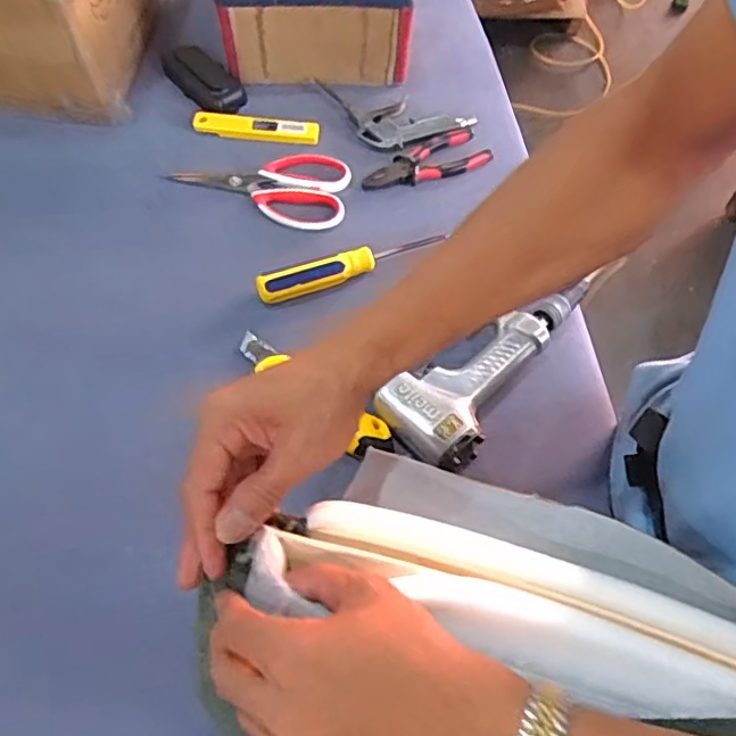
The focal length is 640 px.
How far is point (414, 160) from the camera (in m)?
0.71
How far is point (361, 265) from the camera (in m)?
0.61
